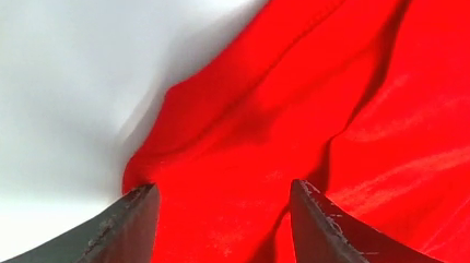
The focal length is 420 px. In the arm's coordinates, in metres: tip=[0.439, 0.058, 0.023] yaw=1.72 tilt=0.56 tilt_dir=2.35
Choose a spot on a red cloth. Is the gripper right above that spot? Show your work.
Red cloth: at (399, 81)
Going straight down, the gripper lands at: (214, 182)
Gap right in the image ≈ 0.081 m
Gap up in the image ≈ 0.024 m
Image right, in the arm's axes = (cos(yaw), sin(yaw)) = (cos(1.72), sin(1.72)) = (-0.149, 0.989)
Image up, in the arm's axes = (-sin(yaw), cos(yaw)) = (-0.989, -0.149)
Move = gap right × image right + gap up × image up = 0.081 × (-0.149, 0.989) + 0.024 × (-0.989, -0.149) = (-0.036, 0.077) m
New position = tip + move = (0.439, 0.058) + (-0.036, 0.077) = (0.403, 0.135) m
Distance to move = √((-0.036)² + 0.077²) = 0.085 m
Lined up (within 0.02 m)? 0.085 ≥ 0.02, so no
